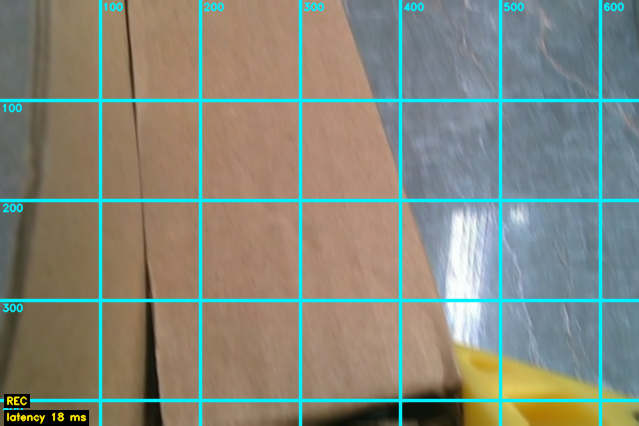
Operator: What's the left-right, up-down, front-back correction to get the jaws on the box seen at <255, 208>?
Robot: left by 1 cm; up by 4 cm; forward by 0 cm
